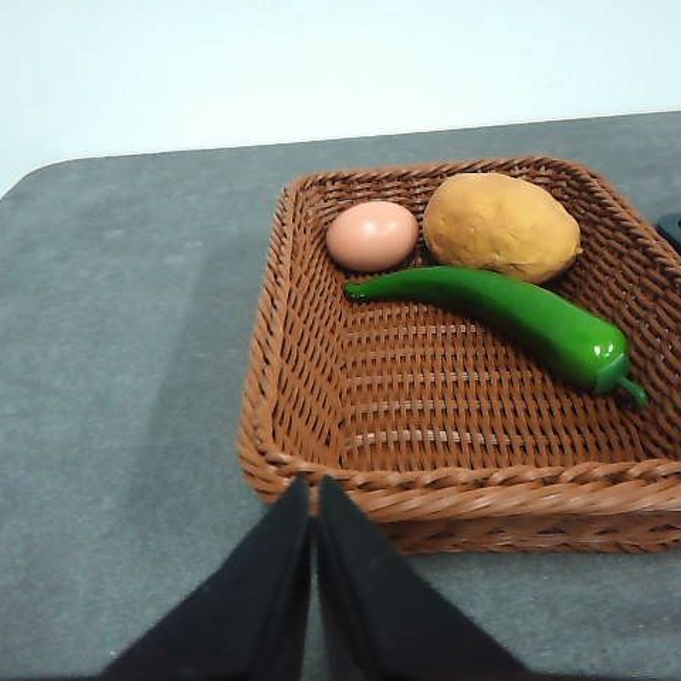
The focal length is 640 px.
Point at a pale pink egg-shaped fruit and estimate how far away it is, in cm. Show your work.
Location: (371, 236)
Endpoints: (327, 237), (417, 237)
Size in pixels = 417 - 327 = 90 px
True size ≈ 5.6 cm
Depth = focal length · true size / size in pixels = 640 · 5.6 / 90 = 39.8 cm
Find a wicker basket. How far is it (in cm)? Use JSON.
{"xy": [318, 356], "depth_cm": 31.1}
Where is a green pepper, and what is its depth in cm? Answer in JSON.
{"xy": [517, 317], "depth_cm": 31.7}
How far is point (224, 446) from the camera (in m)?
0.304
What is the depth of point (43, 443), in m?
0.314
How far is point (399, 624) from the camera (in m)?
0.074
